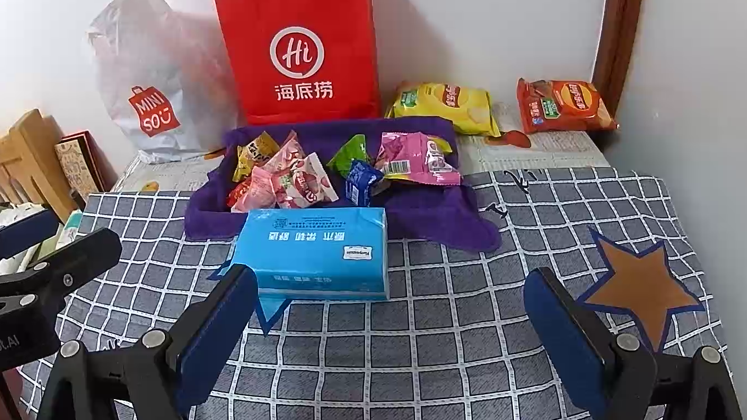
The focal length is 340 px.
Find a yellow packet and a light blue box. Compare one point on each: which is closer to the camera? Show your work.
Yellow packet: pixel (465, 106), depth ≈ 55.3 cm
Light blue box: pixel (330, 253), depth ≈ 30.9 cm
Comparison: 30.9 < 55.3
Answer: light blue box
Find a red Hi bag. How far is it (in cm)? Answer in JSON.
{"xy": [297, 32], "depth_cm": 44.7}
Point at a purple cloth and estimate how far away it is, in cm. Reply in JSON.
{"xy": [434, 213], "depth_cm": 36.9}
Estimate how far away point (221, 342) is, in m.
0.077
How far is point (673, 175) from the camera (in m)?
0.432
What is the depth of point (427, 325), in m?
0.304
